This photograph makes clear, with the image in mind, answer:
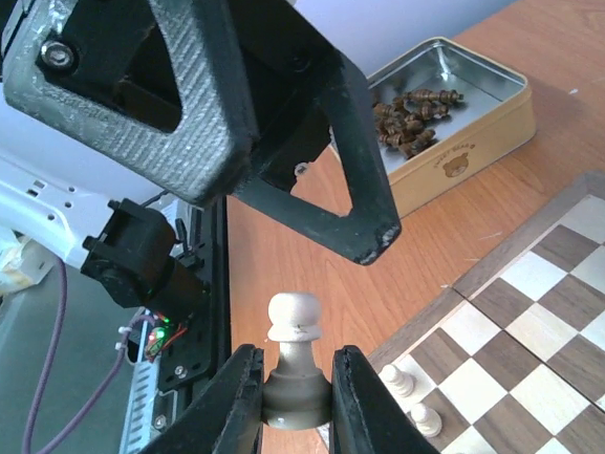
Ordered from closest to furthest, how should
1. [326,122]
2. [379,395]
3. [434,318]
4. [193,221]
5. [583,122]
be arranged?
[379,395] → [326,122] → [434,318] → [583,122] → [193,221]

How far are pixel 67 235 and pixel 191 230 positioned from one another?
23.6 centimetres

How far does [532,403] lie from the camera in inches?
9.46

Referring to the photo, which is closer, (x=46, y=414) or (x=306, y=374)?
(x=306, y=374)

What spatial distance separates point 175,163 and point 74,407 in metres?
0.535

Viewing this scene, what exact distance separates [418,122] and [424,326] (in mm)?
253

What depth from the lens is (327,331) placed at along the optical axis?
1.224 feet

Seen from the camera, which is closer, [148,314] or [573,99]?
[573,99]

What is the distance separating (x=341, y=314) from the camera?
377mm

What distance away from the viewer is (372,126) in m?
0.132

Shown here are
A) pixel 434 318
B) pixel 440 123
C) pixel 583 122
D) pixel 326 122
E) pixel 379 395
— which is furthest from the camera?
pixel 440 123

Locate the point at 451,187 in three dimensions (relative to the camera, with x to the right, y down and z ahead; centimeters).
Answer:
(14.6, -3.9, 40.4)

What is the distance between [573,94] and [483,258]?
0.714ft

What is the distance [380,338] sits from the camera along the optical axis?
13.50 inches

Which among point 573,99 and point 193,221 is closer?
point 573,99

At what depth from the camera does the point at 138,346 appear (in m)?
0.493

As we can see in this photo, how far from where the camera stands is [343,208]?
462 mm

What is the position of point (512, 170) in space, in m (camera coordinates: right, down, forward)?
(0.195, -0.053, 0.382)

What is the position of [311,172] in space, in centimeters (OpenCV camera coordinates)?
(1.2, -7.2, 53.9)

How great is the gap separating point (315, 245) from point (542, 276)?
226 mm

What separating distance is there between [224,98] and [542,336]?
266 mm

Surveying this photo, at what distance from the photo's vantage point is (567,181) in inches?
13.56

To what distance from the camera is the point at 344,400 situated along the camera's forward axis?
7.1cm
